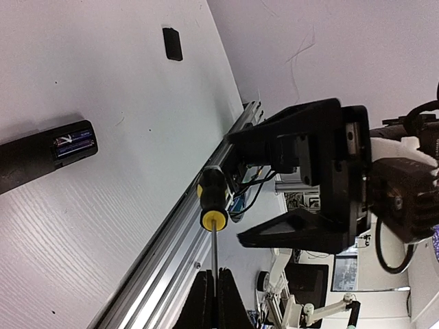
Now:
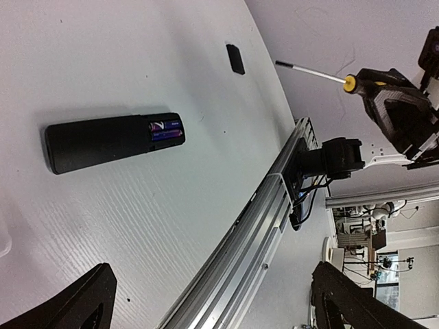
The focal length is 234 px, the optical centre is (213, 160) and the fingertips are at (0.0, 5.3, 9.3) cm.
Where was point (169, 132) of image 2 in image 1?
[78, 145]
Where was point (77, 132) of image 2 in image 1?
out of view
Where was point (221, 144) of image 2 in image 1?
[144, 145]
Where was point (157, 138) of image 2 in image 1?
[64, 153]
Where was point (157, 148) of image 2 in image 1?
[65, 164]
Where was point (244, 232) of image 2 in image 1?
[173, 234]
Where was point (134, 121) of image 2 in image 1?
[37, 141]
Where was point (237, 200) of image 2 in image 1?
[165, 202]
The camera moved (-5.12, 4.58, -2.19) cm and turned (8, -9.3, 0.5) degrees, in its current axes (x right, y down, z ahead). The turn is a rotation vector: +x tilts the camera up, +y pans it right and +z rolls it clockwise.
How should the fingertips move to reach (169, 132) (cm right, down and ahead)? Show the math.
Same point in image 1: (78, 145)
Lens distortion: noticeable, but triangulation still works here
Without the rotation = (78, 145) rotated by (-8, 9.3, -0.5) degrees = (125, 179)
Parallax in y = 179 - 132 = 47 px
Pixels from centre = 179 - 160 = 19 px
Depth = (focal length * move down - pixels from centre * move ahead) / parallax = (234 * 4.58 - 19 * (-2.19)) / 47 = (1071.72 - (-41.61)) / 47 = 1113.33 / 47 = 23.7 cm
Right of the camera = (x - centre x) * depth / focal length = (169 - 213) * 23.7 / 234 = -4.5 cm
Down from the camera = (y - centre y) * depth / focal length = (132 - 160) * 23.7 / 234 = -2.8 cm
From the fingertips = (right, down, depth) - fingertips = (-4.5, -2.8, 23.7) - (0.0, 5.3, 9.3) = (-4.5, -8.1, 14.4) cm
Between the fingers? no
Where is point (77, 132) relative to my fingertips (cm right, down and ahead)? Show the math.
Same point in image 1: out of view, so can't triangulate
Depth by eye ~ 16.2 cm
Right of the camera ~ -10.6 cm
Down from the camera ~ -2.2 cm
From the fingertips = (right, down, depth) - fingertips = (-10.6, -2.2, 16.2) - (0.0, 5.3, 9.3) = (-10.6, -7.5, 6.9) cm
Between the fingers? no
